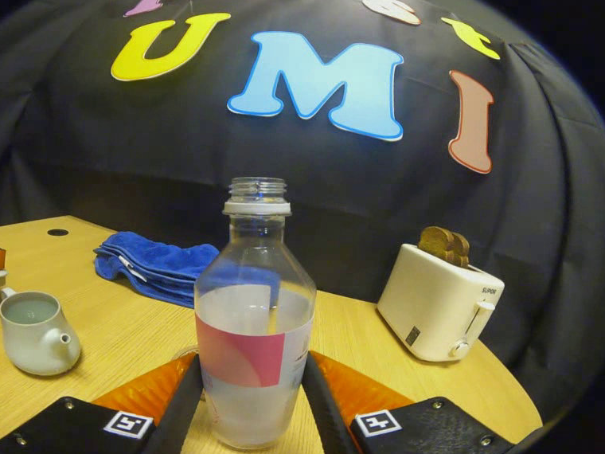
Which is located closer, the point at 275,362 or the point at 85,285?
the point at 275,362

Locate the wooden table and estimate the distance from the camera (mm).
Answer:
(123,329), 215 mm

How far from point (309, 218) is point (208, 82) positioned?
16.39 inches

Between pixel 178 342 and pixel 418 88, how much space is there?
698 mm

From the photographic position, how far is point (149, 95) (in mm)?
466

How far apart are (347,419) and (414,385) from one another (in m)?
0.262

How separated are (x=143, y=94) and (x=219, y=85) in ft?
0.681

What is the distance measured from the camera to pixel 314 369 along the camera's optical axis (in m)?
0.117

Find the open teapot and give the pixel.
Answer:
[34, 342]

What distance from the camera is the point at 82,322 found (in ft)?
0.630

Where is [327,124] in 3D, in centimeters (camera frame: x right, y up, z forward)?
(5.9, 23.2, 47.5)

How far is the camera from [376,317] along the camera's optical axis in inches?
17.96

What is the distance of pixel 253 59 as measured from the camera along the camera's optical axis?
17.82 inches

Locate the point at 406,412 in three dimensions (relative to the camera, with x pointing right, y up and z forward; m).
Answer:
(0.045, -0.076, 0.066)

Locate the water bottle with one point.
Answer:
[255,329]

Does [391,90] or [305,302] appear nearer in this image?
[305,302]

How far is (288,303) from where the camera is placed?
102 mm

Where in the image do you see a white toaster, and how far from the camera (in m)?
(439,302), 0.313 m

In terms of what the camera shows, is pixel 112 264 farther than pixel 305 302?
Yes

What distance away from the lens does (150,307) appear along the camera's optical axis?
28.0cm

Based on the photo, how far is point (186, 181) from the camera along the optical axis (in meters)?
0.500
